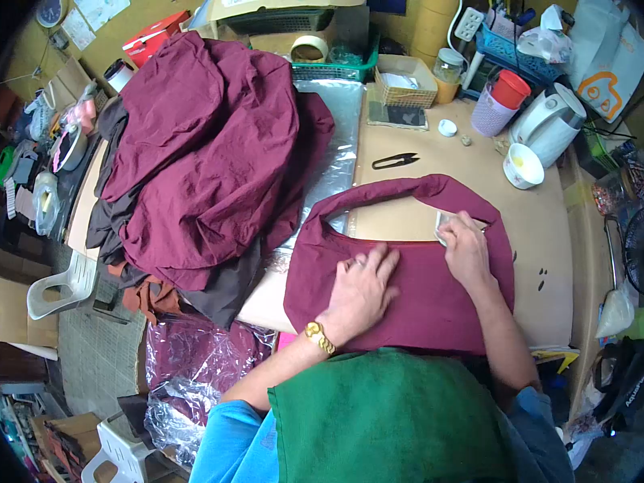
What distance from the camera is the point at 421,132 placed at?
474 mm

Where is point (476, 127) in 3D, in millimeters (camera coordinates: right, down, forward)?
(361, -271, 454)

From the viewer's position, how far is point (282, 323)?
1.269 feet

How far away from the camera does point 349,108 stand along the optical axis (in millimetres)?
476

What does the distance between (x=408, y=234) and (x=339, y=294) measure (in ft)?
0.549

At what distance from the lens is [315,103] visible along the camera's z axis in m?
0.379

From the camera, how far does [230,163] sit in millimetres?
314

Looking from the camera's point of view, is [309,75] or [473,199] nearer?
[473,199]

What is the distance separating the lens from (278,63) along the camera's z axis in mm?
311

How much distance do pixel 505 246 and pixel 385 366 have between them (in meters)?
0.297

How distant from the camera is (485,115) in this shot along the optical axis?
0.410 m

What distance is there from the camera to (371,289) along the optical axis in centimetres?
33.9

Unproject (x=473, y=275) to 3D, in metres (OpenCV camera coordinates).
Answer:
(0.216, 0.048, 0.305)

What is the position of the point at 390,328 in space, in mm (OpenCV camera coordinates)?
(107, 137, 365)

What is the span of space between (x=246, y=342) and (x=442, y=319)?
1.333 ft

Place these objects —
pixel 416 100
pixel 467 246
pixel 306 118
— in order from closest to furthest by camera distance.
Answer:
pixel 467 246, pixel 306 118, pixel 416 100

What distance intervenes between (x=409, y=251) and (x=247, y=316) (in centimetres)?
30.0

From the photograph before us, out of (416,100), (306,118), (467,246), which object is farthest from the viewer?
(416,100)

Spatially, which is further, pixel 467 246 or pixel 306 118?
pixel 306 118

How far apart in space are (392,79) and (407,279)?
19.05 inches

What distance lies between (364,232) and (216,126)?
30.6 cm

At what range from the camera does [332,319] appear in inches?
12.66
